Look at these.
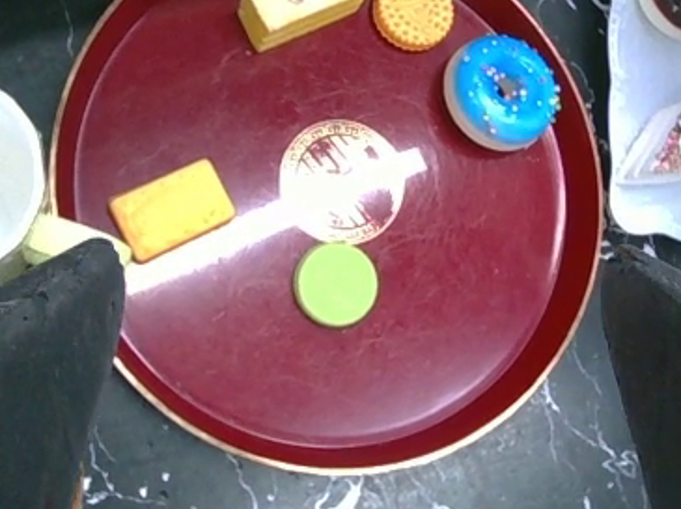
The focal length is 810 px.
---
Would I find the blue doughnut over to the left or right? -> Right
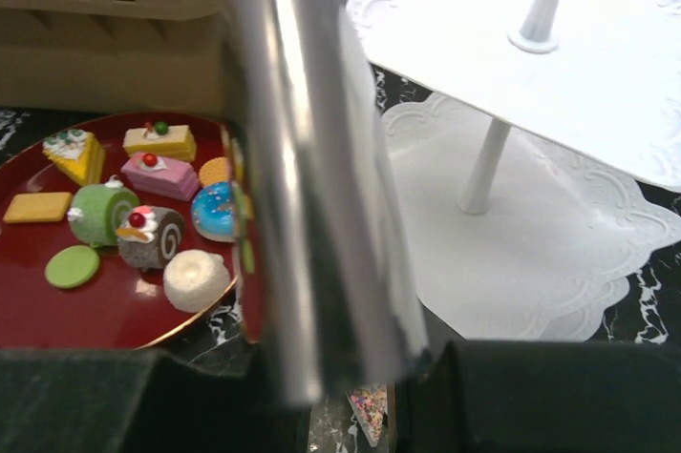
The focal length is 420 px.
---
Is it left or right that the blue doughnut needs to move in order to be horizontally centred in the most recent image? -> Right
